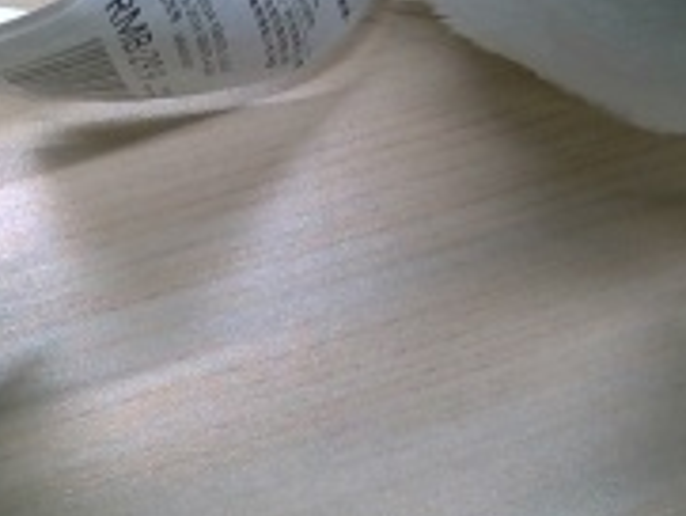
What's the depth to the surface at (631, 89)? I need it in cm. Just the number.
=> 7.6
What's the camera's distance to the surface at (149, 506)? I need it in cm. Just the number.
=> 9.3
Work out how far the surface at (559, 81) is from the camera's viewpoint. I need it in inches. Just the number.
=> 3.2
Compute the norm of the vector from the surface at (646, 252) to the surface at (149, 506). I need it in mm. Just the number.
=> 69
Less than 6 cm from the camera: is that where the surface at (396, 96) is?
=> no
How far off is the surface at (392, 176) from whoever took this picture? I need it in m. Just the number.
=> 0.112
